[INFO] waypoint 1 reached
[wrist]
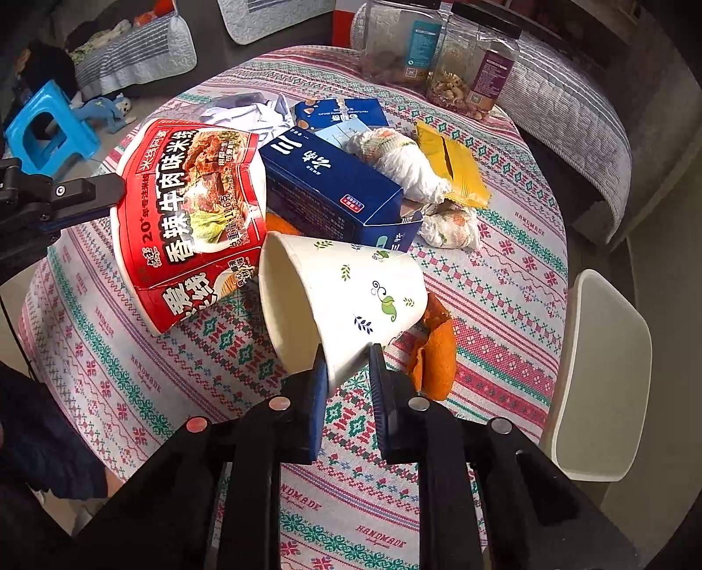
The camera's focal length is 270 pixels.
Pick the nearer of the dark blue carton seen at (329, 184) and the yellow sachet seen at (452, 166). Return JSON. {"value": "dark blue carton"}
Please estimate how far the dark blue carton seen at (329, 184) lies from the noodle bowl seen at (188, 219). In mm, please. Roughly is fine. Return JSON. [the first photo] {"value_mm": 87}
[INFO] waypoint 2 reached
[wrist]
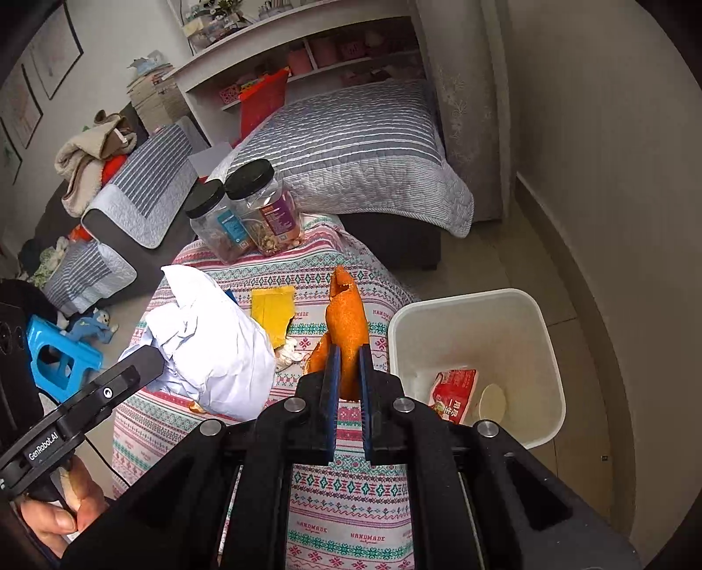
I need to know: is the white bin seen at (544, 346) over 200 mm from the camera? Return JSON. {"value": true}
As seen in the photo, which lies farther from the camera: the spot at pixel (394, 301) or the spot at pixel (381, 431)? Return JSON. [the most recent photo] {"value": "spot at pixel (394, 301)"}
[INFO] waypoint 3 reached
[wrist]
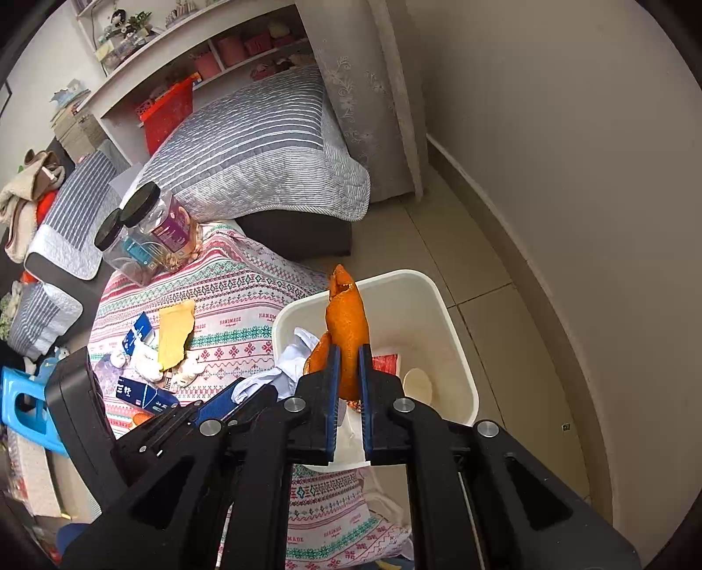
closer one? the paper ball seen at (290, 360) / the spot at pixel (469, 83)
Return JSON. {"value": "paper ball seen at (290, 360)"}
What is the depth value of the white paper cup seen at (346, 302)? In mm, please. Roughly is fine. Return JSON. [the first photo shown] {"value_mm": 115}
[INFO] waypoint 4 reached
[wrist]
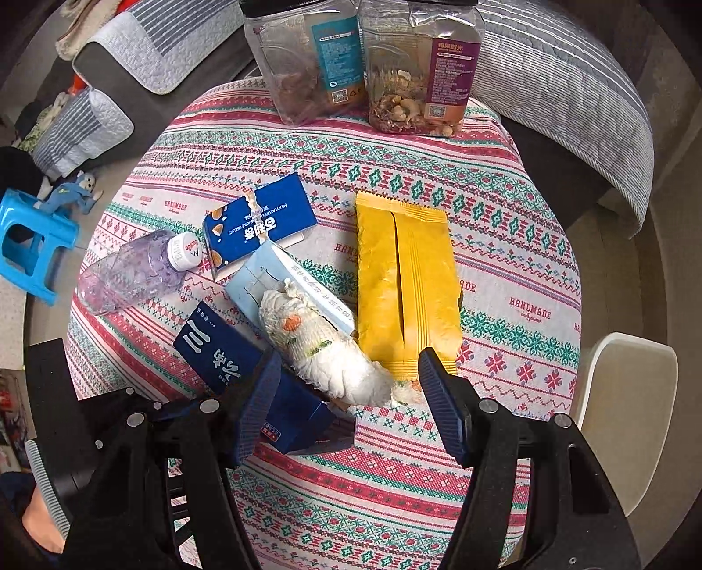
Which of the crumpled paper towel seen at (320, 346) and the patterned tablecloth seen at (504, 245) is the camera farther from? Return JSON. {"value": "patterned tablecloth"}
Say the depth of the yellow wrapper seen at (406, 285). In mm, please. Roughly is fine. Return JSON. {"value_mm": 159}
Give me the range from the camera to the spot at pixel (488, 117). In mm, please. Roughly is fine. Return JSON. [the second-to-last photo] {"value_mm": 434}
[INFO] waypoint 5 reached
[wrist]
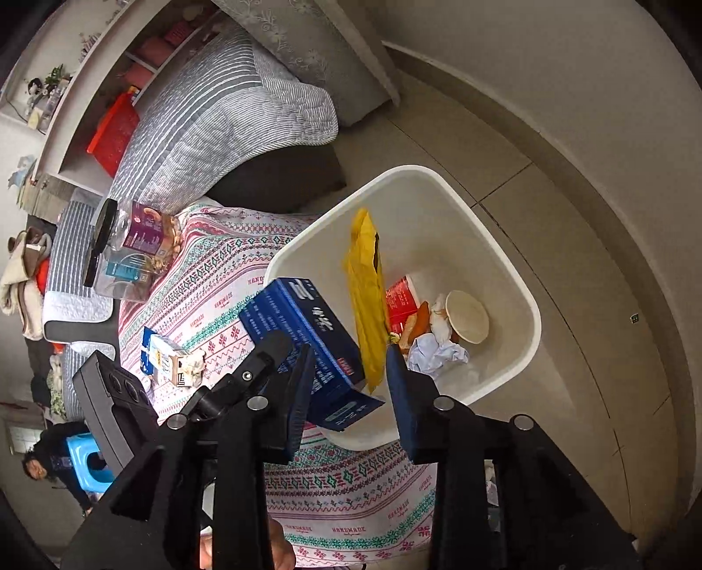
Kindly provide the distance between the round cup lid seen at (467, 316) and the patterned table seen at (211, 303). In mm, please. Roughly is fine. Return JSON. {"value_mm": 364}
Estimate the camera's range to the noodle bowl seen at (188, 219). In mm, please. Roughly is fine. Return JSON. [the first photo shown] {"value_mm": 122}
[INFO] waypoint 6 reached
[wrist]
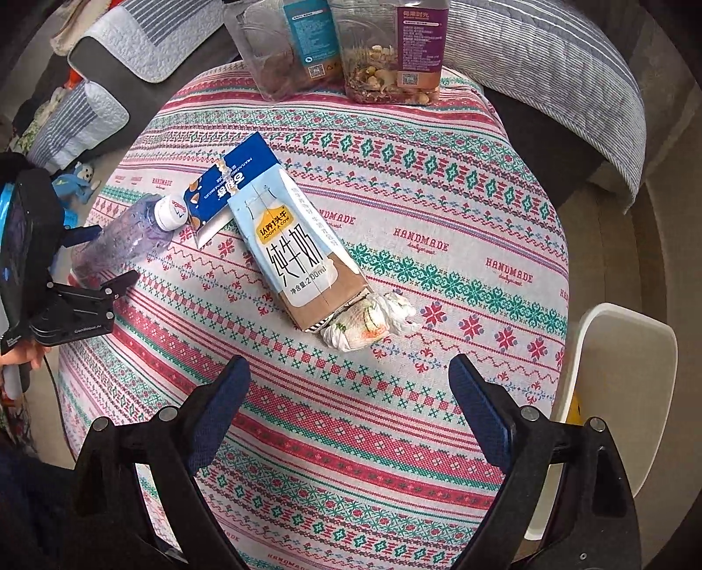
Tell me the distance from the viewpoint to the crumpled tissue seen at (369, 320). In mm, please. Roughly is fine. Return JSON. {"value_mm": 150}
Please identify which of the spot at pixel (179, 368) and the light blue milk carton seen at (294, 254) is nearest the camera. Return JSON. {"value": "light blue milk carton seen at (294, 254)"}
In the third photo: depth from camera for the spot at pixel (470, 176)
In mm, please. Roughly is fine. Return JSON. {"value_mm": 630}
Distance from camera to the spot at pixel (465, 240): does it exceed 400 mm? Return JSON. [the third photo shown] {"value": true}
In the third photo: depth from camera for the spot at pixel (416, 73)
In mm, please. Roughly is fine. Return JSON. {"value_mm": 435}
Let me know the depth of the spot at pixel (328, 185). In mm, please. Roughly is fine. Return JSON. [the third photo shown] {"value_mm": 426}
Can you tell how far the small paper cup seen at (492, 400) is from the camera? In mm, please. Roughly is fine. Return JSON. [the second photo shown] {"value_mm": 421}
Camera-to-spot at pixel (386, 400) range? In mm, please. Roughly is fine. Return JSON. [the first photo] {"value_mm": 81}
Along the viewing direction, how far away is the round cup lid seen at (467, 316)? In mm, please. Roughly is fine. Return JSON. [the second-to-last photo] {"value_mm": 364}
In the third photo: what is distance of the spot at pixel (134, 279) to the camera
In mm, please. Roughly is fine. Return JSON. {"value_mm": 440}
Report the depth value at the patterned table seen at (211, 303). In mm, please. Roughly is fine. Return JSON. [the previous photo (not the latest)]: {"value_mm": 340}
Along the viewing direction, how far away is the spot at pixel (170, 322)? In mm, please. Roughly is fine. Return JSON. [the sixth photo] {"value_mm": 204}
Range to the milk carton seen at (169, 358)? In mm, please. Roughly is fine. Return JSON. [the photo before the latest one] {"value_mm": 322}
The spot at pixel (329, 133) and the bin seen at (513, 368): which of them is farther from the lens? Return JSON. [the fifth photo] {"value": "spot at pixel (329, 133)"}
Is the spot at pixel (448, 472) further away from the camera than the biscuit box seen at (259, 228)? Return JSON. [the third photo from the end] {"value": false}
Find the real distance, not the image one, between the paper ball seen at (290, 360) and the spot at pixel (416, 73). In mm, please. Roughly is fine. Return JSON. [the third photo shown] {"value_mm": 599}
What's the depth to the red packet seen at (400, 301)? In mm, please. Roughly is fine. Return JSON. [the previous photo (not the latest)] {"value_mm": 431}
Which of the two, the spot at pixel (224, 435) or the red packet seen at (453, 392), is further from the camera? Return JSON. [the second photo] {"value": "red packet seen at (453, 392)"}
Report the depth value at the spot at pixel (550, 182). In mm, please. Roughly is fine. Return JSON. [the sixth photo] {"value_mm": 332}
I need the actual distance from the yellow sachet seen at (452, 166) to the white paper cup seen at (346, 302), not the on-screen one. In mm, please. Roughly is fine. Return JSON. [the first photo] {"value_mm": 159}
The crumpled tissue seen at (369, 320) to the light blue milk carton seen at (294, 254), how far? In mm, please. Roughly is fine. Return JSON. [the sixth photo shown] {"value_mm": 61}
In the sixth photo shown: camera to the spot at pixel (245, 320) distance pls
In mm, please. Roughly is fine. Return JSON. {"value_mm": 195}
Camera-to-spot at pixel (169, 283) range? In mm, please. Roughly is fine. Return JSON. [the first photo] {"value_mm": 128}
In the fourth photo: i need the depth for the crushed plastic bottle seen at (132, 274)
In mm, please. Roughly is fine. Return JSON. {"value_mm": 203}
